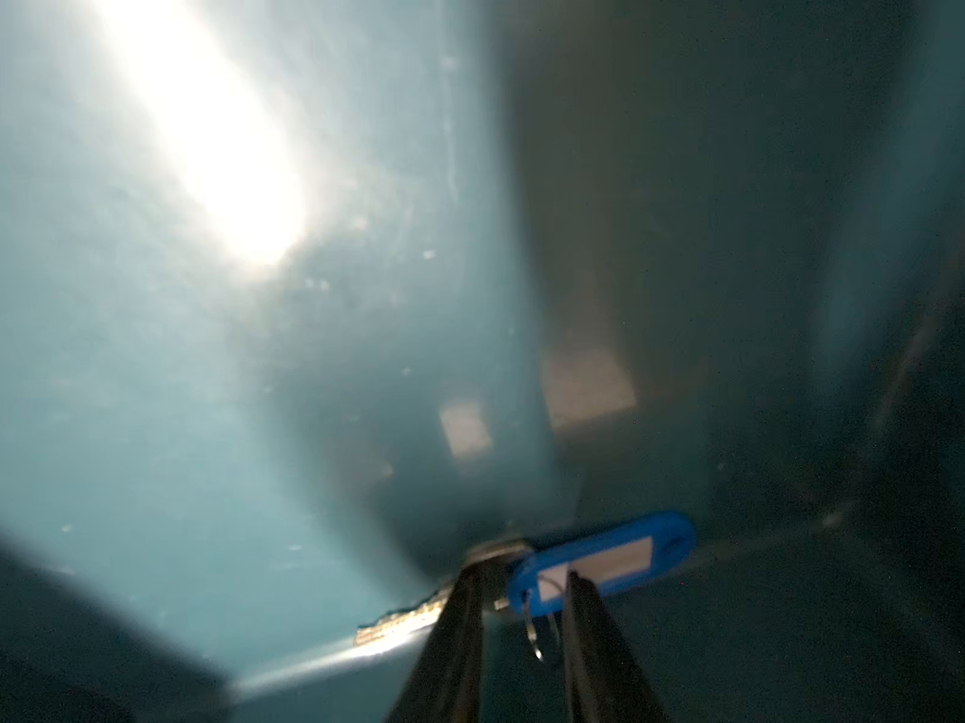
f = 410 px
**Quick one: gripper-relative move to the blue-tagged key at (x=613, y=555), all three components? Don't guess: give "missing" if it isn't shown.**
right 2.1cm / up 0.6cm / forward 0.6cm

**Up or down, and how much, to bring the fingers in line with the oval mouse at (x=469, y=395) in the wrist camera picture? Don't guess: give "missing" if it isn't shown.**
missing

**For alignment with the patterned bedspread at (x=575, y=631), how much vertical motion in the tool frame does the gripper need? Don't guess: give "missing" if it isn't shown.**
missing

